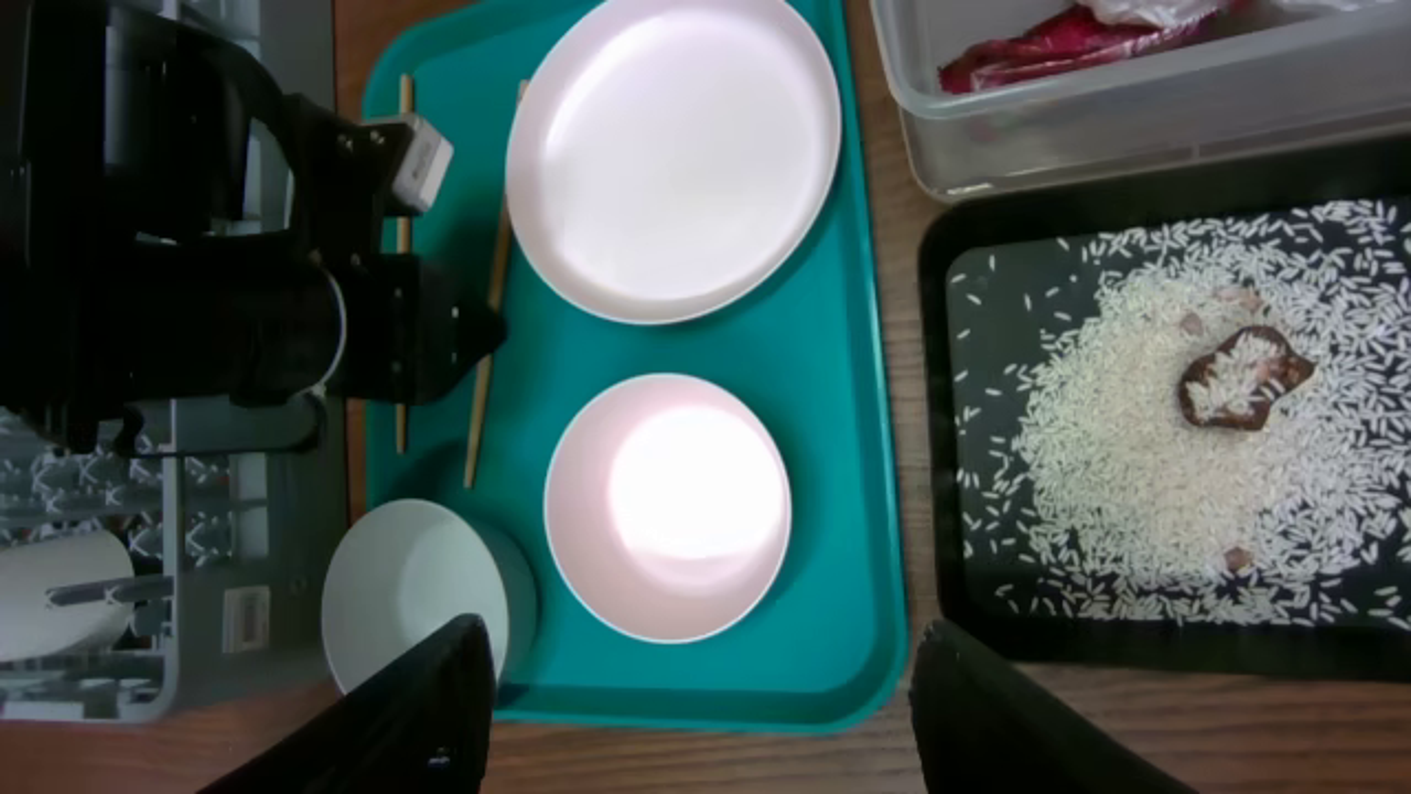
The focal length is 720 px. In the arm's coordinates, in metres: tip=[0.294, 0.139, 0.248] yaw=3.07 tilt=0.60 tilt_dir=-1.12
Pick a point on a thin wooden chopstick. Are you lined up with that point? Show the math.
Thin wooden chopstick: at (501, 232)
Spot straight below the gripper: (878, 515)
Gap right in the picture ≈ -0.215 m
Gap up in the picture ≈ 0.156 m
Picture right, in the arm's axes = (cos(yaw), sin(yaw)) = (cos(3.07), sin(3.07)) = (-0.997, 0.072)
Picture up, in the arm's axes = (-sin(yaw), cos(yaw)) = (-0.072, -0.997)
Move = gap right × picture right + gap up × picture up = -0.215 × (-0.997, 0.072) + 0.156 × (-0.072, -0.997) = (0.203, -0.171) m
Goal = tip + move = (0.294, 0.139) + (0.203, -0.171) = (0.497, -0.032) m
Length of the move = √(0.203² + (-0.171)²) = 0.265 m
Lined up (within 0.02 m)? 0.265 ≥ 0.02, so no
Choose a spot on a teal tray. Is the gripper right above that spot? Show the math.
Teal tray: at (796, 673)
Spot straight below the gripper: (878, 515)
Gap right in the picture ≈ -0.039 m
Gap up in the picture ≈ -0.076 m
Picture right, in the arm's axes = (cos(yaw), sin(yaw)) = (cos(3.07), sin(3.07)) = (-0.997, 0.072)
Picture up, in the arm's axes = (-sin(yaw), cos(yaw)) = (-0.072, -0.997)
Move = gap right × picture right + gap up × picture up = -0.039 × (-0.997, 0.072) + (-0.076) × (-0.072, -0.997) = (0.044, 0.073) m
Goal = tip + move = (0.294, 0.139) + (0.044, 0.073) = (0.338, 0.212) m
Length of the move = √(0.044² + 0.073²) = 0.085 m
Lined up (within 0.02 m)? 0.085 ≥ 0.02, so no
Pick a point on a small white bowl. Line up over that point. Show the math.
Small white bowl: at (669, 481)
Spot straight below the gripper: (878, 515)
Gap right in the picture ≈ -0.101 m
Gap up in the picture ≈ 0.014 m
Picture right, in the arm's axes = (cos(yaw), sin(yaw)) = (cos(3.07), sin(3.07)) = (-0.997, 0.072)
Picture up, in the arm's axes = (-sin(yaw), cos(yaw)) = (-0.072, -0.997)
Move = gap right × picture right + gap up × picture up = -0.101 × (-0.997, 0.072) + 0.014 × (-0.072, -0.997) = (0.100, -0.021) m
Goal = tip + move = (0.294, 0.139) + (0.100, -0.021) = (0.394, 0.118) m
Length of the move = √(0.100² + (-0.021)²) = 0.102 m
Lined up before moving (within 0.02 m)? 0.102 ≥ 0.02, so no
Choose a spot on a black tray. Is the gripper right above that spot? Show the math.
Black tray: at (1275, 184)
Spot straight below the gripper: (878, 515)
Gap right in the picture ≈ 0.158 m
Gap up in the picture ≈ 0.139 m
Picture right, in the arm's axes = (cos(yaw), sin(yaw)) = (cos(3.07), sin(3.07)) = (-0.997, 0.072)
Picture up, in the arm's axes = (-sin(yaw), cos(yaw)) = (-0.072, -0.997)
Move = gap right × picture right + gap up × picture up = 0.158 × (-0.997, 0.072) + 0.139 × (-0.072, -0.997) = (-0.168, -0.127) m
Goal = tip + move = (0.294, 0.139) + (-0.168, -0.127) = (0.126, 0.012) m
Length of the move = √((-0.168)² + (-0.127)²) = 0.211 m
Lined up (within 0.02 m)? 0.211 ≥ 0.02, so no
